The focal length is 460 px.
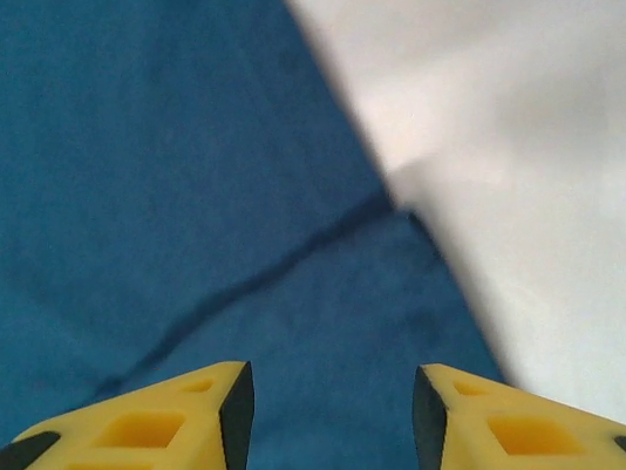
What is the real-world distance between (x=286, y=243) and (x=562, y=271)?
86 mm

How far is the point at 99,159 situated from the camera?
0.190 metres

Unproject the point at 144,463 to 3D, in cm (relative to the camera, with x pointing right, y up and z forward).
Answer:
(-2.1, -2.9, 6.0)

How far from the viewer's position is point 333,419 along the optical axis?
0.167 metres

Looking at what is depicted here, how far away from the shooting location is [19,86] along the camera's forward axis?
202 millimetres

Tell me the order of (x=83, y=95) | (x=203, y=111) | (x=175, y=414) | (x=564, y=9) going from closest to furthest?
1. (x=175, y=414)
2. (x=564, y=9)
3. (x=203, y=111)
4. (x=83, y=95)

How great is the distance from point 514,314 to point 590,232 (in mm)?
32

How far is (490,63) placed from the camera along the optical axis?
4.80 inches

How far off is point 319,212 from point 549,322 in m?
0.076

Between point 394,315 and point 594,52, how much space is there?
0.093 meters

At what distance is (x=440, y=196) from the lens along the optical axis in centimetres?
13.6

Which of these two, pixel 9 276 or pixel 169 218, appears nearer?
pixel 169 218

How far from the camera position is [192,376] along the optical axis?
8.4cm

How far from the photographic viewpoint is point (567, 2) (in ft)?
0.364

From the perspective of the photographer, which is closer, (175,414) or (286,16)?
(175,414)

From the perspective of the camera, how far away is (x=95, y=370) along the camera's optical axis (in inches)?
8.73

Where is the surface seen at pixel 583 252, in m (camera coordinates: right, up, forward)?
(0.074, -0.005, 0.123)

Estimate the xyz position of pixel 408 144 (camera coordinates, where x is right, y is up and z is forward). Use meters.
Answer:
(0.029, 0.027, 0.137)

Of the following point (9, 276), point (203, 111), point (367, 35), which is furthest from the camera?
point (9, 276)

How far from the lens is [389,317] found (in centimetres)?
14.9

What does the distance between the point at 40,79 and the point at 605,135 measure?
0.211 m

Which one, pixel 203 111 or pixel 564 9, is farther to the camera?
pixel 203 111

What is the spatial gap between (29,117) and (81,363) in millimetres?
116
